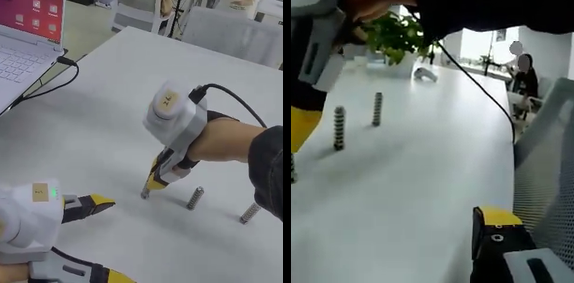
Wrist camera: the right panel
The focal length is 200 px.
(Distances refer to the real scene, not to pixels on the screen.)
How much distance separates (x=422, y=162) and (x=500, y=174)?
0.115m

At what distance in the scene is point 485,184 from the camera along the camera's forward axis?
0.249 meters

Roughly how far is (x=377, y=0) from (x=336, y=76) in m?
0.085

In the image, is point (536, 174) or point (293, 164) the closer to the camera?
point (293, 164)

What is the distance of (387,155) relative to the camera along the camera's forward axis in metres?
0.262

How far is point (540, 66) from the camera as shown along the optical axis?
3634 millimetres

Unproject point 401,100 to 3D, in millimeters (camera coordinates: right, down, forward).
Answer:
(-84, -110, 523)

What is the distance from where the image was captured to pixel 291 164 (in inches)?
6.17

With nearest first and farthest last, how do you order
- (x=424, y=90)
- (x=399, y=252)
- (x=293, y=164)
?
(x=399, y=252) → (x=293, y=164) → (x=424, y=90)

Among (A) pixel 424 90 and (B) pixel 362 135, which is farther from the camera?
(A) pixel 424 90

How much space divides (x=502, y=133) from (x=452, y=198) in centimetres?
26.9

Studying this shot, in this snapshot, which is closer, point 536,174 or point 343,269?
point 343,269

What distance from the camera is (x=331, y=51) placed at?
122 mm

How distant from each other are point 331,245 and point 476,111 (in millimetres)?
516

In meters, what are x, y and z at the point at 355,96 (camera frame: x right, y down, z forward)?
(-0.207, -0.122, 0.496)

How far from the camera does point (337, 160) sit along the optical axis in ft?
0.735

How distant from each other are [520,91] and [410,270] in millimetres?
3642

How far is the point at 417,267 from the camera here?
0.425ft

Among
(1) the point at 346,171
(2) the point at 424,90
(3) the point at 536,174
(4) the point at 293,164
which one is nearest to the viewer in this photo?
(4) the point at 293,164

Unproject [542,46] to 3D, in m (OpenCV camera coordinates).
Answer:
(2.533, -1.882, 3.496)

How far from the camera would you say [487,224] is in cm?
9.7

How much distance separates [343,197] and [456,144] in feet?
0.692

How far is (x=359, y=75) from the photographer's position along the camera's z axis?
0.809 m
